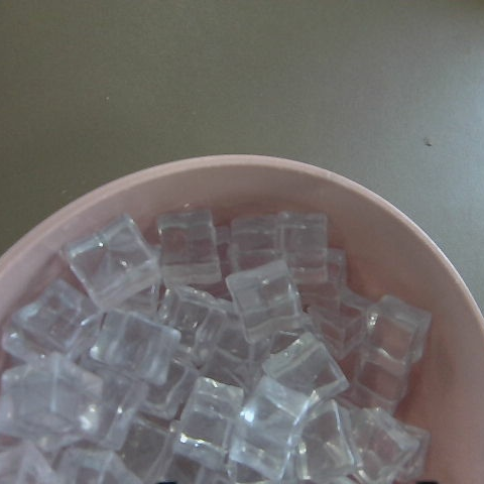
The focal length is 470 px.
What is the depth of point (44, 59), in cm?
23.1
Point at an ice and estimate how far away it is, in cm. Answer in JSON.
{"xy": [114, 262], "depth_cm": 15.9}
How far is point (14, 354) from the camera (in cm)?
15.1
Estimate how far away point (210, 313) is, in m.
0.181
